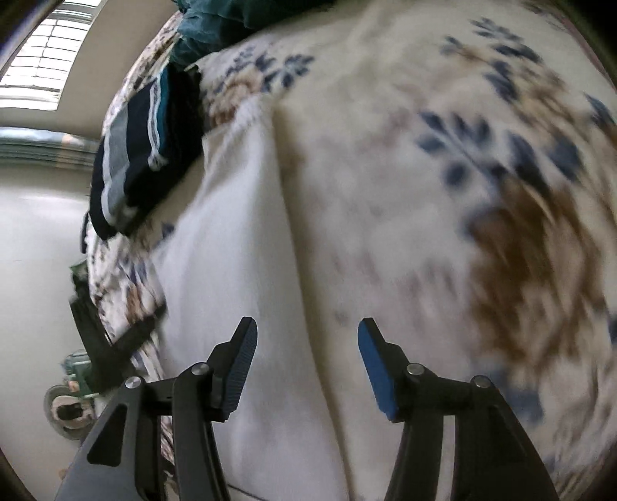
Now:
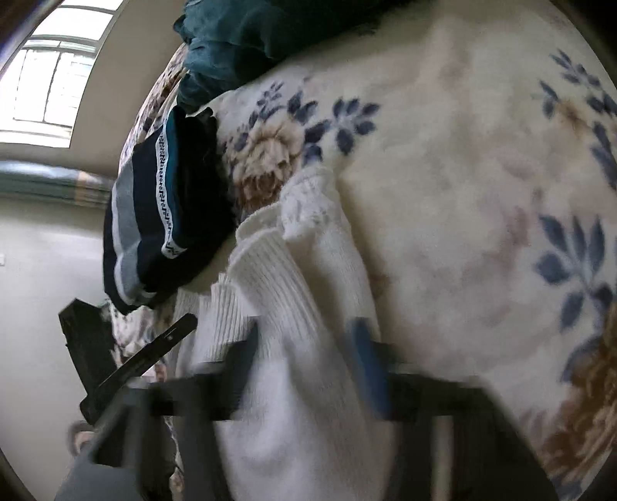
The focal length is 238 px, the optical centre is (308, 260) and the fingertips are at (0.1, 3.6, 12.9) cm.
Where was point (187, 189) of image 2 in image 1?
[174, 117]
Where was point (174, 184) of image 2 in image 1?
[164, 116]
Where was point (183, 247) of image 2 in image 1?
[167, 158]
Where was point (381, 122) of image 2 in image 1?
[313, 67]
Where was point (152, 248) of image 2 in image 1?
[138, 166]
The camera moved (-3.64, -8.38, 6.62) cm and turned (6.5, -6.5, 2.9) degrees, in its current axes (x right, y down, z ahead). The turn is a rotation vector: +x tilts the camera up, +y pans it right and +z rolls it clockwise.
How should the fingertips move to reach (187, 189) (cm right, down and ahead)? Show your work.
Same point in image 1: (174, 117)
Lens distortion: too large to triangulate
Depth by eye ≈ 23.1 cm
Right of the camera ≈ -13.4 cm
Down from the camera ≈ -7.9 cm
From the fingertips = (right, down, depth) - fingertips = (-13.4, -7.9, 23.1) - (0.1, 3.6, 12.9) = (-13.5, -11.5, 10.2) cm
If I closed now, would that point be between the fingertips? no
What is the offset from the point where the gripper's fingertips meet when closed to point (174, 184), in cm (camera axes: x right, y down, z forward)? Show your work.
Same point in image 1: (164, 116)
Lens distortion: too large to triangulate
Depth by eye ≈ 22.7 cm
Right of the camera ≈ -15.0 cm
Down from the camera ≈ -8.5 cm
From the fingertips = (right, down, depth) - fingertips = (-15.0, -8.5, 22.7) - (0.1, 3.6, 12.9) = (-15.1, -12.1, 9.8) cm
If I closed now, would that point be between the fingertips? no
